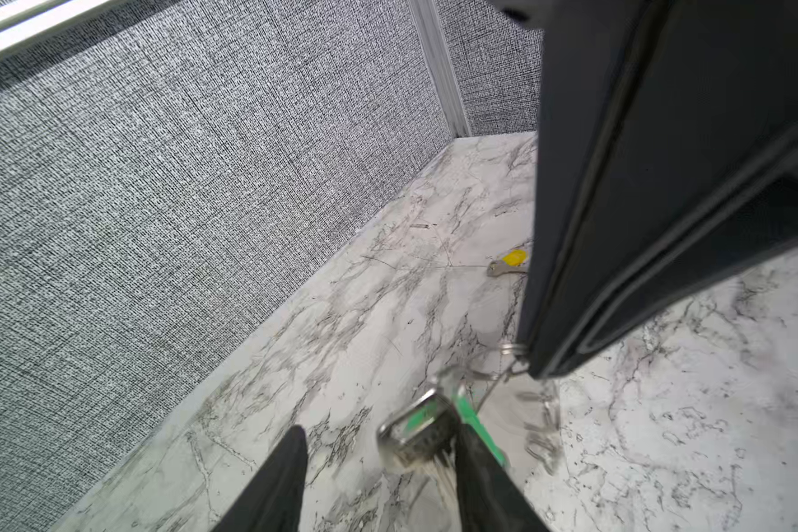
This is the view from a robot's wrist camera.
What about the yellow tag, within 6 inches of the jaw tips?
[1] No
[2] Yes
1
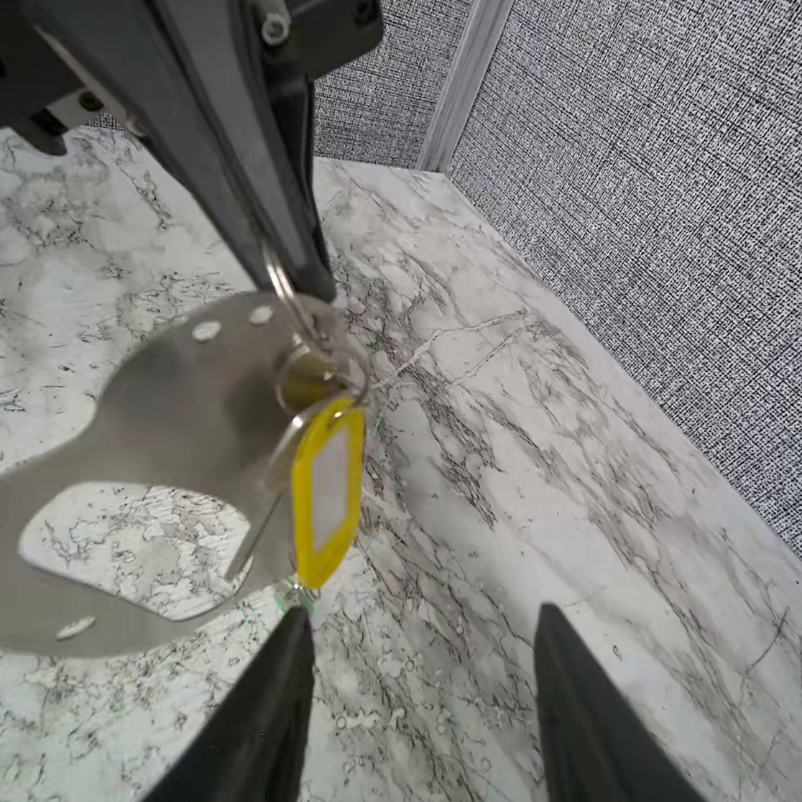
What about the yellow tag, within 2 inches of the jaw tips?
[1] Yes
[2] No
1
